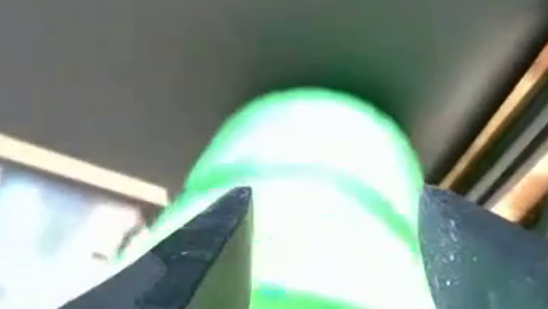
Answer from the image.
Q1. the camera and the green basket near 311,176 more than 40 cm apart?
A1. no

Q2. Estimate how far from the lens the point at 10,48 is.
A2. Roughly 28.1 cm from the viewpoint.

Q3. closest to cam between the point at 84,84 and the point at 398,173?
A3. It's the point at 398,173.

Q4. What distance separates the point at 471,162 from the camera?
A4. I'd say 28.9 cm.

Q5. Where along the depth axis is the point at 214,56, counting from the camera?
A5. Roughly 26.4 cm from the viewpoint.

Q6. For this photo, is the point at 213,0 or the point at 217,110 closer to the camera?
A6. The point at 213,0 is the nearer one.

